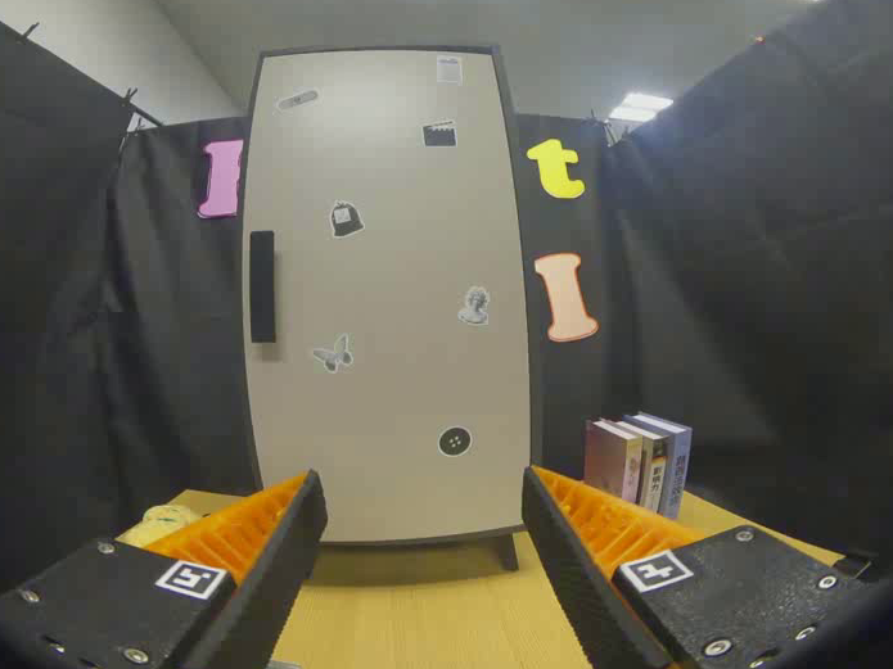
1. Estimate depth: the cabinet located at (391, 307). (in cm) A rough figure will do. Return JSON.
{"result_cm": 49}
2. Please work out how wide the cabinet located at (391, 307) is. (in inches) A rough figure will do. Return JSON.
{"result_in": 13}
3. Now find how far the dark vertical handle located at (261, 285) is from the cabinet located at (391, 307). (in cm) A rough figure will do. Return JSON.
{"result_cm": 16}
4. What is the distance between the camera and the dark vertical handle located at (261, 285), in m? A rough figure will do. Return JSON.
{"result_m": 0.47}
